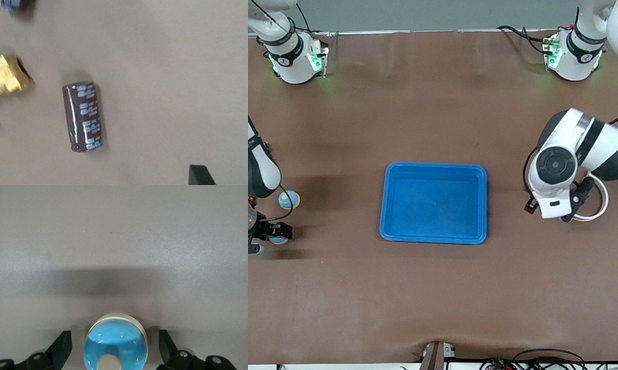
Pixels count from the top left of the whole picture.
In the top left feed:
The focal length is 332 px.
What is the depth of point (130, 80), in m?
0.31
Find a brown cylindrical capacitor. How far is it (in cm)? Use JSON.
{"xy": [84, 116], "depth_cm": 29.8}
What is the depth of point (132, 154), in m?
0.32
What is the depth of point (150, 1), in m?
0.30
